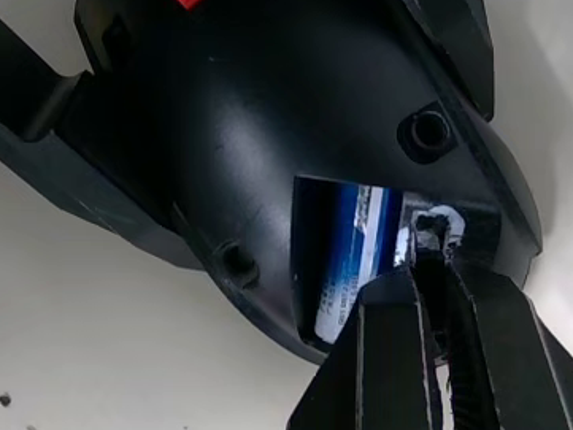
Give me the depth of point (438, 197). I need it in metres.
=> About 0.107 metres from the camera.
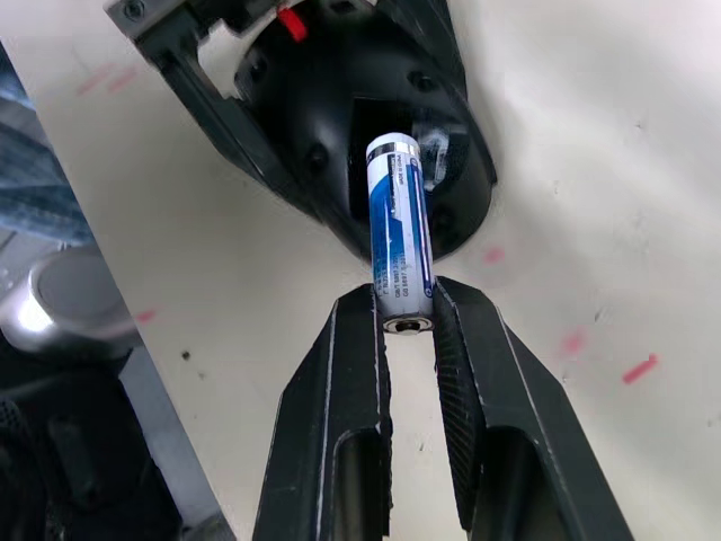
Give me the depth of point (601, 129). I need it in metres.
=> About 0.150 metres from the camera.
